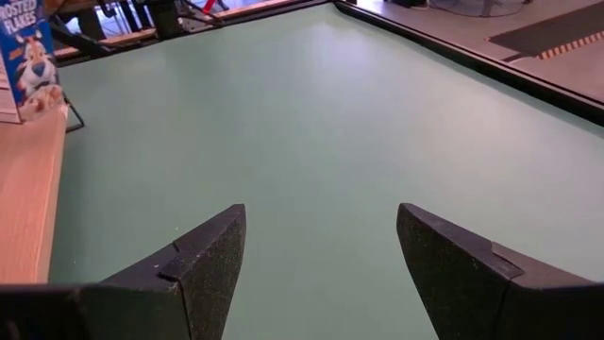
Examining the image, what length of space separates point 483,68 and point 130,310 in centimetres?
51.0

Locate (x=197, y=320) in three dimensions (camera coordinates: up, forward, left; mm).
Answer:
(-33, 68, 23)

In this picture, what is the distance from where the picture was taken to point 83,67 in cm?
60.9

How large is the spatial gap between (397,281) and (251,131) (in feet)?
0.81

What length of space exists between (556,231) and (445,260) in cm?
23.5

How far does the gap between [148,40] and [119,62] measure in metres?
0.10

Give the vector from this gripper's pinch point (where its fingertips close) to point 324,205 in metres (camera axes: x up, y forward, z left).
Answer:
(-0.016, 0.183, -0.012)

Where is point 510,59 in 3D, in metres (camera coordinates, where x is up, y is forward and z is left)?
(0.158, 0.443, -0.302)

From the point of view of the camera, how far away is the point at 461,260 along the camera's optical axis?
7.7 centimetres

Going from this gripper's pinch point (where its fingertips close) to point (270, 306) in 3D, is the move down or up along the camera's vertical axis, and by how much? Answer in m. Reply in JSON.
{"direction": "down", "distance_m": 0.082}

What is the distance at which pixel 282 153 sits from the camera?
0.35 meters

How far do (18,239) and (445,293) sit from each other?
0.30 meters

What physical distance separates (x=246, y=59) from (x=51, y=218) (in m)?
0.40

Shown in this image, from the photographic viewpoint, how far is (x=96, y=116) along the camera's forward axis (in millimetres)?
459

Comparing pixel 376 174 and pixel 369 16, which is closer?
pixel 376 174

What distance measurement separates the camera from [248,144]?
0.37 meters

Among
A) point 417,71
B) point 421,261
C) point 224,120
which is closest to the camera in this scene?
point 421,261

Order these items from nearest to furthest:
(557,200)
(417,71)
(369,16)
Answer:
(557,200)
(417,71)
(369,16)

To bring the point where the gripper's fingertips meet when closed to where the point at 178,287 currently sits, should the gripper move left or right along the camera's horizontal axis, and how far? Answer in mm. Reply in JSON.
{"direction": "left", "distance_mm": 33}

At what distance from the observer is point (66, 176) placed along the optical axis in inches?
14.29

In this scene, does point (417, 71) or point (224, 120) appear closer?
point (224, 120)

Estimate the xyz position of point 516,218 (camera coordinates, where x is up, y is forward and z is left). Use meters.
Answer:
(-0.042, 0.259, -0.182)

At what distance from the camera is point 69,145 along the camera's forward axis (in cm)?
40.9

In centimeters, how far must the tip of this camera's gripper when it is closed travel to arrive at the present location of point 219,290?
4.4

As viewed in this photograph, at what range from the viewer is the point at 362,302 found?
0.727 feet

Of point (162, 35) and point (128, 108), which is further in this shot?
point (162, 35)

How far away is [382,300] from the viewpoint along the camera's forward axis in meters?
0.22
